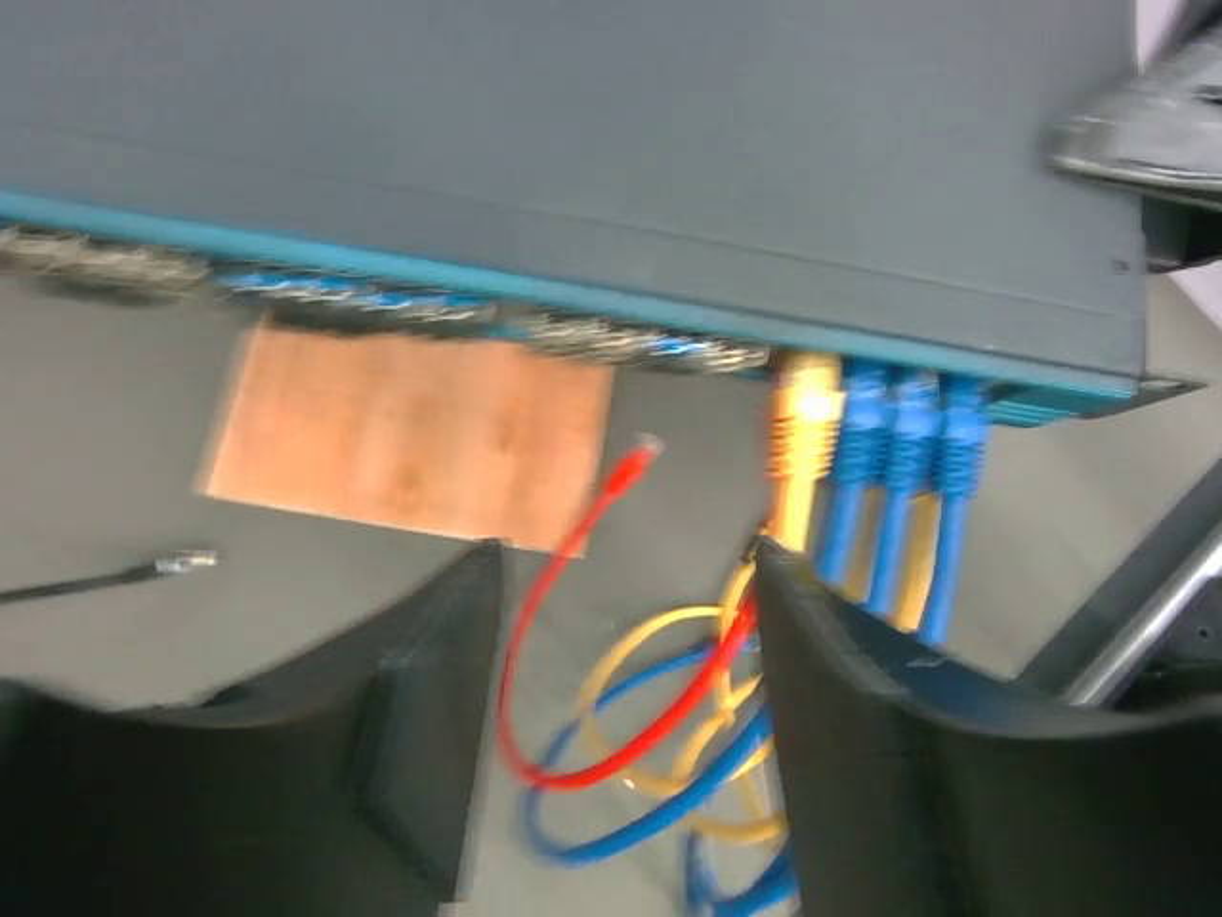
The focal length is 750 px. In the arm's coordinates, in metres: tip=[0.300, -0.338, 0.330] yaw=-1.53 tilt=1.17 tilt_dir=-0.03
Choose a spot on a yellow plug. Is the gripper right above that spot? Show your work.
Yellow plug: pixel (808, 402)
Going straight down, the gripper lands at: (553, 640)
Offset right in the picture: about 0.050 m
Offset up in the picture: about 0.043 m
Picture right, in the arm's axes = (cos(yaw), sin(yaw)) = (cos(-1.53), sin(-1.53)) = (0.041, -0.999)
Picture up, in the arm's axes = (-sin(yaw), cos(yaw)) = (0.999, 0.041)
Move = offset right * picture right + offset up * picture up = 0.050 * (0.041, -0.999) + 0.043 * (0.999, 0.041) = (0.045, -0.048) m
New position = tip + move = (0.300, -0.338) + (0.045, -0.048) = (0.345, -0.386) m
Length of the move = sqrt(0.045^2 + (-0.048)^2) = 0.066 m
Lined up (within 0.02 m)? 0.066 >= 0.02, so no
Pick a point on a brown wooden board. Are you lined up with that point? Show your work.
Brown wooden board: pixel (443, 438)
Going straight down, the gripper lands at: (553, 640)
Offset right in the picture: about -0.070 m
Offset up in the picture: about 0.118 m
Picture right, in the arm's axes = (cos(yaw), sin(yaw)) = (cos(-1.53), sin(-1.53)) = (0.041, -0.999)
Picture up, in the arm's axes = (-sin(yaw), cos(yaw)) = (0.999, 0.041)
Move = offset right * picture right + offset up * picture up = -0.070 * (0.041, -0.999) + 0.118 * (0.999, 0.041) = (0.115, 0.075) m
New position = tip + move = (0.300, -0.338) + (0.115, 0.075) = (0.415, -0.263) m
Length of the move = sqrt(0.115^2 + 0.075^2) = 0.137 m
Lined up (within 0.02 m)? 0.137 >= 0.02, so no
